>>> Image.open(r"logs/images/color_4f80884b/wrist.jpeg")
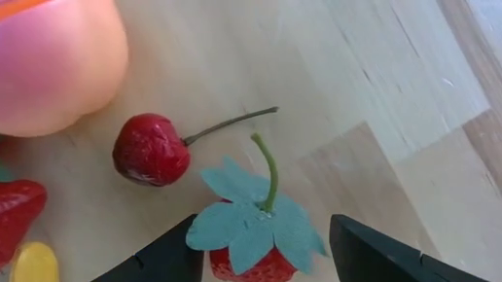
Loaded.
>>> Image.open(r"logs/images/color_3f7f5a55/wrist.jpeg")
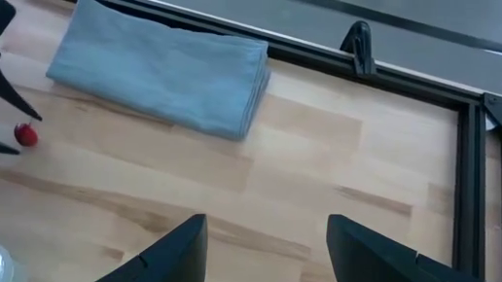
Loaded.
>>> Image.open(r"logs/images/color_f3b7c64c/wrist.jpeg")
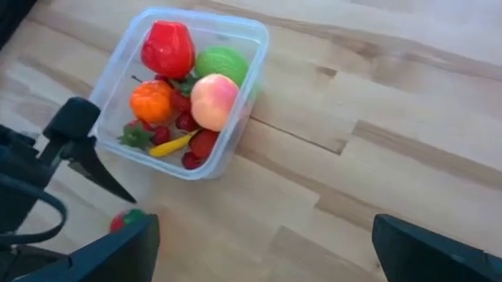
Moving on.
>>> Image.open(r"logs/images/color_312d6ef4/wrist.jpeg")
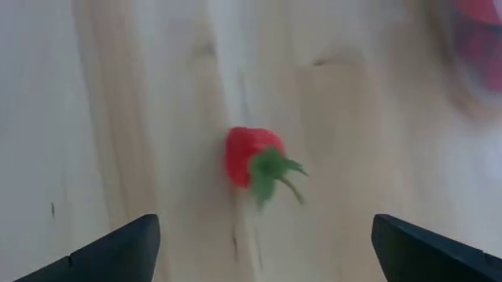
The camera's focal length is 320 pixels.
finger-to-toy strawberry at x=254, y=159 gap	1.8 inches.
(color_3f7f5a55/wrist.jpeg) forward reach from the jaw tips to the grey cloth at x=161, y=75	11.8 inches.
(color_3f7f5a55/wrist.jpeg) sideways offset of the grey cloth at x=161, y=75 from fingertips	Left: 4.3 inches.
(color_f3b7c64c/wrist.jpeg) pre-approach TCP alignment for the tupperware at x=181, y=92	Left: 3.2 inches, up: 0.6 inches.
